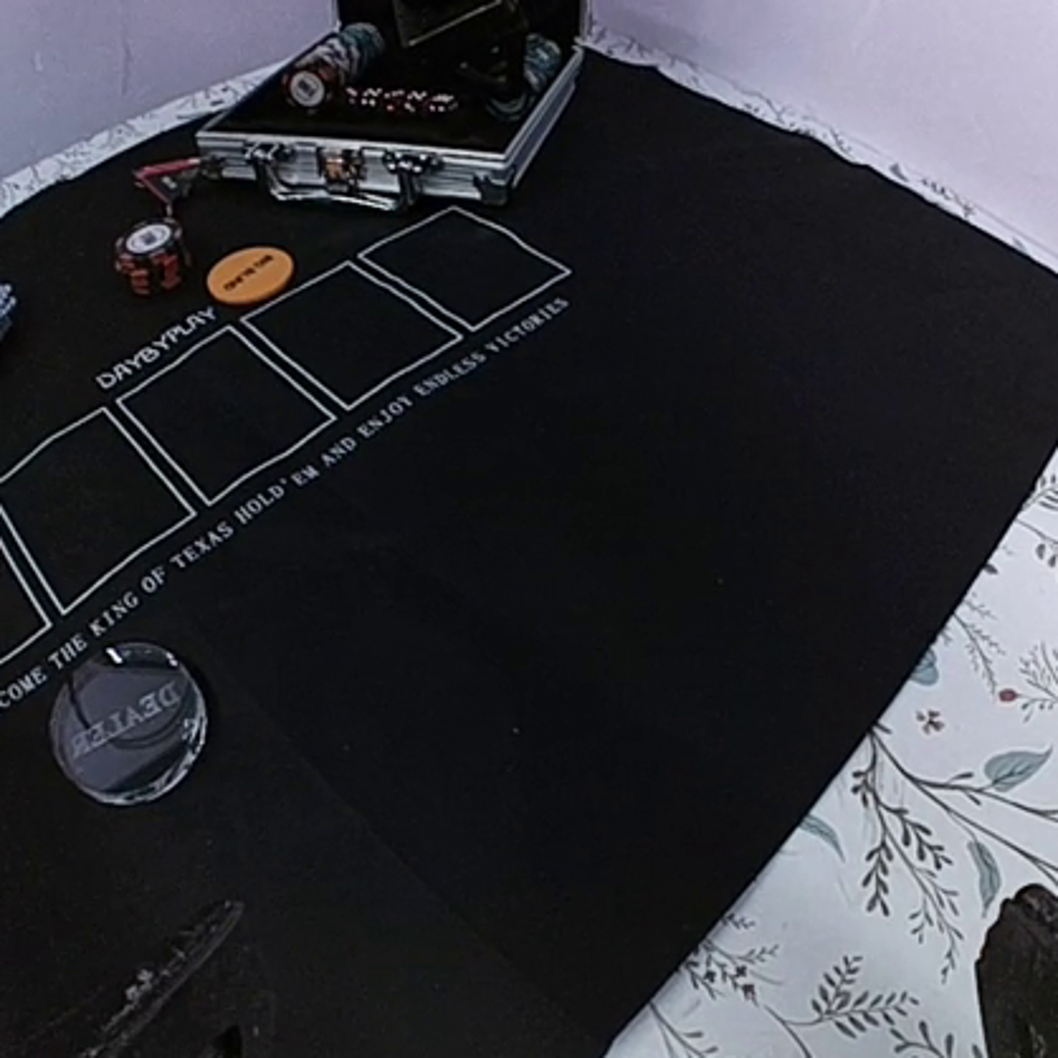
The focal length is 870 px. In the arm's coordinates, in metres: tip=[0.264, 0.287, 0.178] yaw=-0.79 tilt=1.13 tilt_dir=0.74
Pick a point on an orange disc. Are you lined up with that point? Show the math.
Orange disc: at (246, 277)
Spot straight below the gripper: (583, 1055)
Offset right in the picture ~ -0.183 m
Offset up in the picture ~ 0.353 m
Picture right, in the arm's axes = (cos(yaw), sin(yaw)) = (cos(-0.79), sin(-0.79)) = (0.704, -0.710)
Picture up, in the arm's axes = (-sin(yaw), cos(yaw)) = (0.710, 0.704)
Move = offset right * picture right + offset up * picture up = -0.183 * (0.704, -0.710) + 0.353 * (0.710, 0.704) = (0.122, 0.378) m
New position = tip + move = (0.264, 0.287) + (0.122, 0.378) = (0.386, 0.665) m
Length of the move = sqrt(0.122**2 + 0.378**2) = 0.397 m
Lined up (within 0.02 m)? 0.397 >= 0.02, so no
